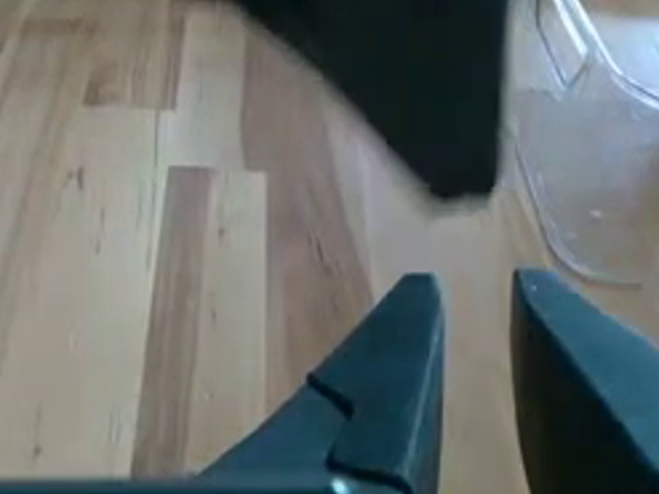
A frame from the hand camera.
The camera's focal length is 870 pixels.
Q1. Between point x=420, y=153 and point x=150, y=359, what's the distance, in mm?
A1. Roughly 236 millimeters.

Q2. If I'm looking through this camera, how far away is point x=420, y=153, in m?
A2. Close to 0.113 meters.

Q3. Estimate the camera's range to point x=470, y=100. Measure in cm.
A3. 11.0 centimeters, roughly.

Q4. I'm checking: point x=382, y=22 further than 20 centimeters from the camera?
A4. nope

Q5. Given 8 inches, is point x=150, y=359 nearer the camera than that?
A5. nope

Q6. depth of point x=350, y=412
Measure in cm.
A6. About 7.0 centimeters.

